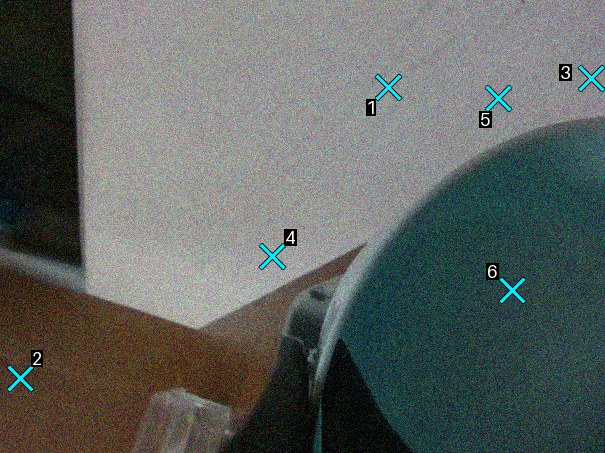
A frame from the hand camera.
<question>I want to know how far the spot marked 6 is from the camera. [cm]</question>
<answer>around 13.2 centimeters</answer>
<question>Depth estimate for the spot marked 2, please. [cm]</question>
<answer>around 111.4 centimeters</answer>
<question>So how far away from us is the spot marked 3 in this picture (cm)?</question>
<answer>around 25.7 centimeters</answer>
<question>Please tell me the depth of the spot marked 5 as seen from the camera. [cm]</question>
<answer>around 28.8 centimeters</answer>
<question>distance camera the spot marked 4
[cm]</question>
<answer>around 63.7 centimeters</answer>
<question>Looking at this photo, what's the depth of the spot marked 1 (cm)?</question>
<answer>around 30.2 centimeters</answer>
